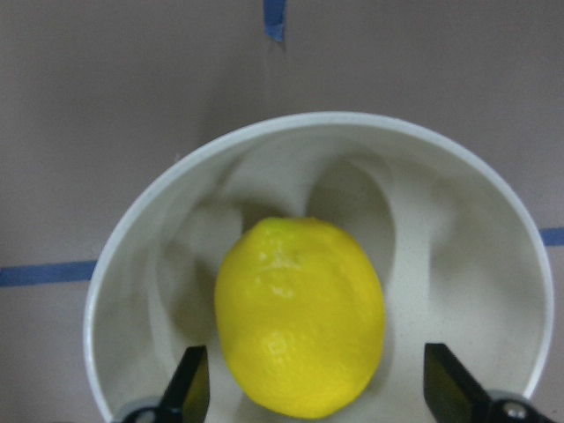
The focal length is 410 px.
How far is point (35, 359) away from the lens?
0.675ft

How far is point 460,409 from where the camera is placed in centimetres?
11.7

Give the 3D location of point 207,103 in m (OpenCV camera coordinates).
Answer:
(-0.033, -0.047, 0.177)

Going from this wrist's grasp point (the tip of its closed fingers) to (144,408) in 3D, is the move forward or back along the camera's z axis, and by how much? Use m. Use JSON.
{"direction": "back", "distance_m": 0.052}

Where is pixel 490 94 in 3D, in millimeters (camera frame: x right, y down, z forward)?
(92, -52, 183)

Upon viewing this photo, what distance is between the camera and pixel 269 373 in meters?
0.146

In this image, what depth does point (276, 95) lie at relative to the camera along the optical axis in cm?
17.8

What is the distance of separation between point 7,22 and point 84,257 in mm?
104

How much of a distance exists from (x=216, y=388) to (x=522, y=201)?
16.8cm

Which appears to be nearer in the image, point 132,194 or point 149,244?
point 149,244

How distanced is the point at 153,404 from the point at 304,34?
0.485ft

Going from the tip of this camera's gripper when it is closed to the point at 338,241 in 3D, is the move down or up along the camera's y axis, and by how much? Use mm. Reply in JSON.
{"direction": "up", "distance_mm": 47}

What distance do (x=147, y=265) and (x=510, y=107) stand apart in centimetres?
17.1

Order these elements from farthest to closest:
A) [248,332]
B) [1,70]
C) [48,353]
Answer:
[48,353]
[1,70]
[248,332]

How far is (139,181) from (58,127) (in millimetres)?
40

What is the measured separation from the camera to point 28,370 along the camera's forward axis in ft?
0.680

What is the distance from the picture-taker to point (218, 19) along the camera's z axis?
0.551 ft

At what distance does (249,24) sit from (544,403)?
258mm

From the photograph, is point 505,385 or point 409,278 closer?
point 505,385

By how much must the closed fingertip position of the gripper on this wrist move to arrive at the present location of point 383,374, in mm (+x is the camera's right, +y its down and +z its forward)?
(35, 19, 33)

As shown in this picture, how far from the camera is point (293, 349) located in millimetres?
141

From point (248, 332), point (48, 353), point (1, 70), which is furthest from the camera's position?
point (48, 353)

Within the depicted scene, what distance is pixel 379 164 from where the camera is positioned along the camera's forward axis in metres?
0.175

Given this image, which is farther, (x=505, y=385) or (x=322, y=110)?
(x=322, y=110)

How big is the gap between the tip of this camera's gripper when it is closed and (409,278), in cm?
6.1

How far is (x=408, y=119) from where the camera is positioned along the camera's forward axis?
0.184 meters

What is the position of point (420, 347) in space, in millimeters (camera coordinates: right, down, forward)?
(62, 61, 184)
